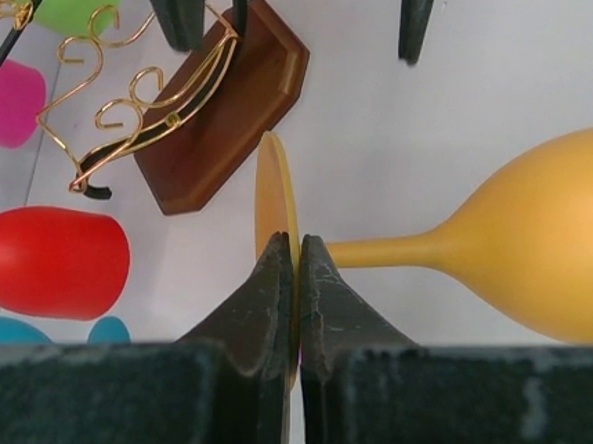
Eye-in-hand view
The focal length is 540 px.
The estimated depth of the point at (578,85) from the camera is 34 cm.
The estimated depth of the point at (458,256) from the camera is 16 cm.
The estimated depth of the point at (136,170) from the camera is 59 cm.
The estimated depth of the point at (289,302) from the camera is 10 cm.
The estimated depth of the point at (22,111) from the camera is 48 cm.
The estimated depth of the point at (170,228) from the camera is 55 cm.
From the viewpoint of this photo, the point at (275,241) is 14 cm away.
